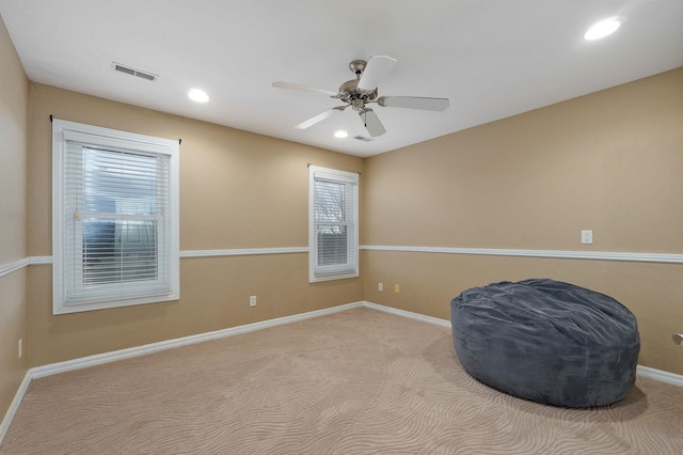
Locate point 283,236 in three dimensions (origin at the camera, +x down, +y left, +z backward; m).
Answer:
(0.12, 0.79, -4.09)

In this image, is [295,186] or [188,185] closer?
[188,185]

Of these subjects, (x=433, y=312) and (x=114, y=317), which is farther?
(x=433, y=312)

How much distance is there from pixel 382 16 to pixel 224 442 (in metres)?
2.68

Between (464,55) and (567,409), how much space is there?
257 cm

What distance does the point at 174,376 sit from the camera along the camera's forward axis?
2.54 metres

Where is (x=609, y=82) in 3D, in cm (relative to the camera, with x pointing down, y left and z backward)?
(-126, -233, -261)

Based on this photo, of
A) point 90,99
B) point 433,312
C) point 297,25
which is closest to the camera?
point 297,25

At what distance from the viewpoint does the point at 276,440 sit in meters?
1.76

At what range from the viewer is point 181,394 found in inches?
88.9

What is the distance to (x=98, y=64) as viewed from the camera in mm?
2301

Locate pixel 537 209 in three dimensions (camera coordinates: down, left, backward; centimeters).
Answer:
(-18, -206, -316)

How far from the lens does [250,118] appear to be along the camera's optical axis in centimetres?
335

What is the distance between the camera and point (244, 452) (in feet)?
5.47

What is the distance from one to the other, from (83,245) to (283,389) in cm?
223

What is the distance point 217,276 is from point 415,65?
2.96m

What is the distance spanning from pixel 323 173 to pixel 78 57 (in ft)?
9.42

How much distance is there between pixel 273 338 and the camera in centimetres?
347

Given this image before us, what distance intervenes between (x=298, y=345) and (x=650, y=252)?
3.30 m

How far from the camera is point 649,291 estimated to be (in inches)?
98.7

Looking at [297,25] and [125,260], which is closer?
[297,25]

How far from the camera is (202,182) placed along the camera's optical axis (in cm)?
341

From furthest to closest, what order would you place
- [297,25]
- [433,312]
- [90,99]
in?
[433,312]
[90,99]
[297,25]
